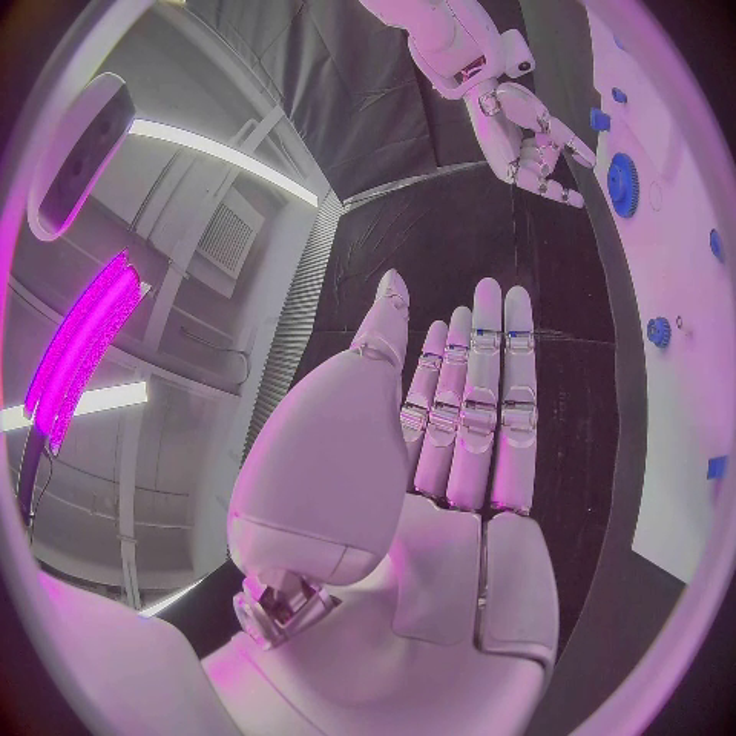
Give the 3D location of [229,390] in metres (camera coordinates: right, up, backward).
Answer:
(-1.185, -0.117, -1.499)

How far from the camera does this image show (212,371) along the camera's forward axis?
1498 mm

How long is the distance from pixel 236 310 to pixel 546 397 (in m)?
2.229

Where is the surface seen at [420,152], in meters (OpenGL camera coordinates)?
(0.281, 0.997, -0.905)

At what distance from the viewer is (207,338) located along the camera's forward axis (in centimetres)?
147.0

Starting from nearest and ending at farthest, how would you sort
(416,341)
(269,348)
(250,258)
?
(416,341)
(269,348)
(250,258)

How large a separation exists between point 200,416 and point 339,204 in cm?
174.6

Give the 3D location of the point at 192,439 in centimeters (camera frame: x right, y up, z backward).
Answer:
(-141.5, -42.2, -125.7)

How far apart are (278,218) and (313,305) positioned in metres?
1.509

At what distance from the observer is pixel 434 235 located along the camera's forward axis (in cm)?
86.1

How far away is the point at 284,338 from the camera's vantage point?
132.3cm

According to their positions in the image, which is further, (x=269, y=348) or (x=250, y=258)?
(x=250, y=258)

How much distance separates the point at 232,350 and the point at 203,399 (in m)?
0.440

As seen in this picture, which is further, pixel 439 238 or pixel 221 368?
pixel 221 368

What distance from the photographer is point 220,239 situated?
1.484 metres

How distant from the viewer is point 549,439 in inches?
18.14

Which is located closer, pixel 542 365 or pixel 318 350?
pixel 542 365

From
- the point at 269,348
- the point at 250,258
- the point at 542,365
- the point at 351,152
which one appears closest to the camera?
the point at 542,365

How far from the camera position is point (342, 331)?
1020 millimetres

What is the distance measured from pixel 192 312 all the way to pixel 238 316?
0.440 meters

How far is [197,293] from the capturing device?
1.365 meters

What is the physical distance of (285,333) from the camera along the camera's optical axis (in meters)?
1.324

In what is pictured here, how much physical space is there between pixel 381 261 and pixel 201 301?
5.174ft
